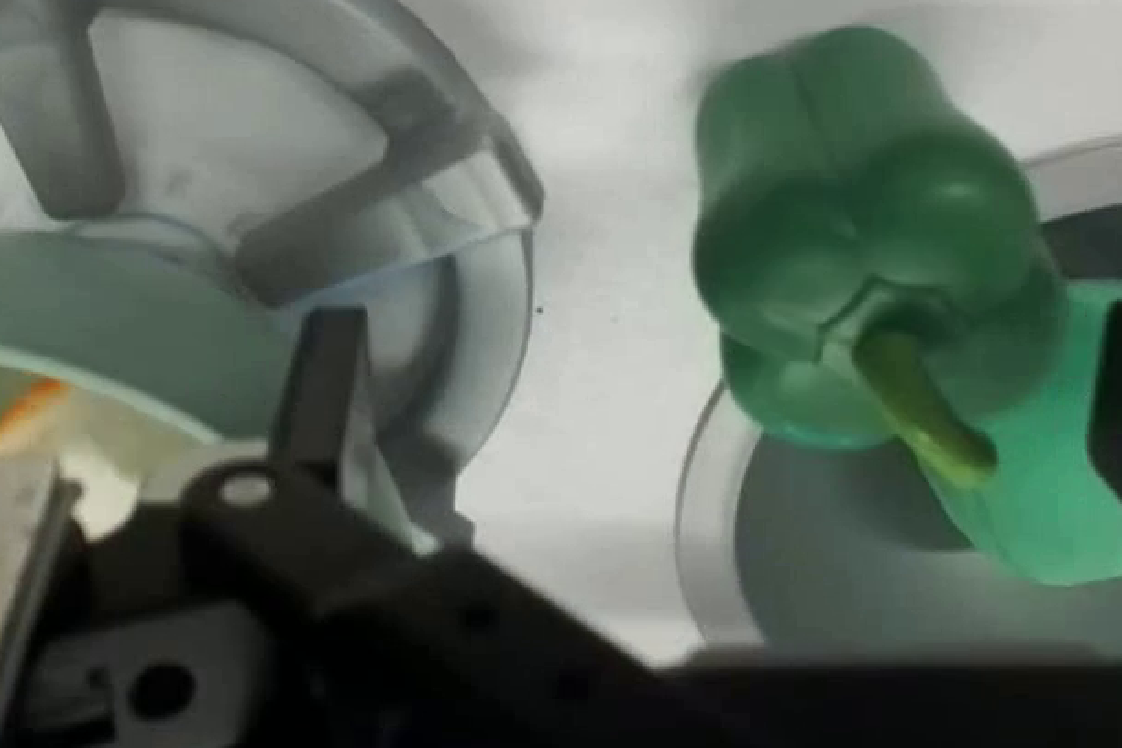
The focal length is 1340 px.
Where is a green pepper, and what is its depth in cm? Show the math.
Pixel: (879, 285)
Opposite edges: (715, 320), (1037, 213)
Size in the image = sqrt((1037 - 715)^2 + (320 - 213)^2) = 339 px
Real size: about 4.2 cm
Distance = focal length * real size / size in the image = 1340 * 4.2 / 339 = 16.6 cm
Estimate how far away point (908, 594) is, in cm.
28.7
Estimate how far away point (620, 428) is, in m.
0.250
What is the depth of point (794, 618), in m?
0.275
